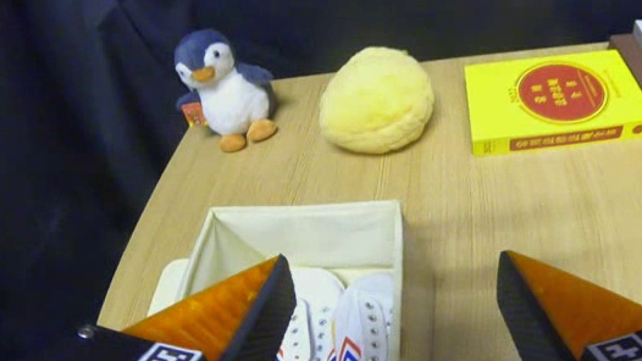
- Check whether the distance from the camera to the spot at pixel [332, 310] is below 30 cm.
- no
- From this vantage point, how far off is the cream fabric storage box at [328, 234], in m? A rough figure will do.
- 0.38 m
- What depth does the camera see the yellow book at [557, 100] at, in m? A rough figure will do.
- 0.47 m
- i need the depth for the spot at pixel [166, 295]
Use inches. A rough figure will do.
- 21 in
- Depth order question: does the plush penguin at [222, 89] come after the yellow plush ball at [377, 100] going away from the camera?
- yes
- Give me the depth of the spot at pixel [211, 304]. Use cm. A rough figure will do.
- 12 cm
